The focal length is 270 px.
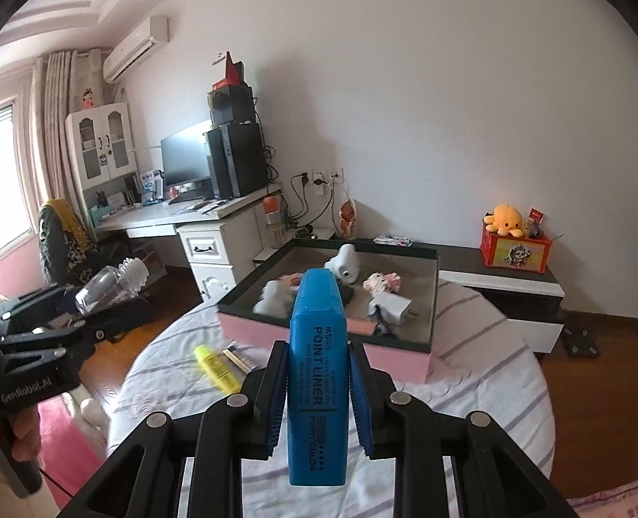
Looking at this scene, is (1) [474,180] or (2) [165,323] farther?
(2) [165,323]

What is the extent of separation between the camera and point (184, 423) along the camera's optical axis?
6.0 centimetres

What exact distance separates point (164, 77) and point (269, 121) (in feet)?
3.535

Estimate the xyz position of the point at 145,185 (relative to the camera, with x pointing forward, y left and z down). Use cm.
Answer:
(186.9, 143.9, -65.0)

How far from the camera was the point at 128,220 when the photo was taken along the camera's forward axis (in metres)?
1.443

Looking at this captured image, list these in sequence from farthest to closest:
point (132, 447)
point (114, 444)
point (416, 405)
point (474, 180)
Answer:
1. point (474, 180)
2. point (114, 444)
3. point (416, 405)
4. point (132, 447)

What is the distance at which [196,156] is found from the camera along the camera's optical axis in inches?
56.16

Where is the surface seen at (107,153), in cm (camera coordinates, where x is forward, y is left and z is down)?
(159.9, 173.6, -92.3)

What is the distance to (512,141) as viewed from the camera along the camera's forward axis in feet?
3.063

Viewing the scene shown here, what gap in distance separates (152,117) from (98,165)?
1.929 feet

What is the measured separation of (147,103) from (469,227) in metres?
2.411

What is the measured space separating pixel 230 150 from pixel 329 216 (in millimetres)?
628

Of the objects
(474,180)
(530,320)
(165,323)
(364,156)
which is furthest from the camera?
(165,323)

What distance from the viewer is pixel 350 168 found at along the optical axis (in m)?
1.306

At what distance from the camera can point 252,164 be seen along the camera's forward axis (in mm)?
1287

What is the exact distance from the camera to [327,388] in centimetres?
8.9

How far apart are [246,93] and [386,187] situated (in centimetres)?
86.8

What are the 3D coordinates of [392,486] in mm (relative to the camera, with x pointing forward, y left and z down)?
(157, -62, 184)

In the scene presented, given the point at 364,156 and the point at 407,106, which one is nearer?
the point at 407,106

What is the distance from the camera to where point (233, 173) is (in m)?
1.183

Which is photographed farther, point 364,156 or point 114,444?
point 364,156

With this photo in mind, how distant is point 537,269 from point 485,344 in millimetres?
1014

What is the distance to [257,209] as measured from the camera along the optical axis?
1.290 meters
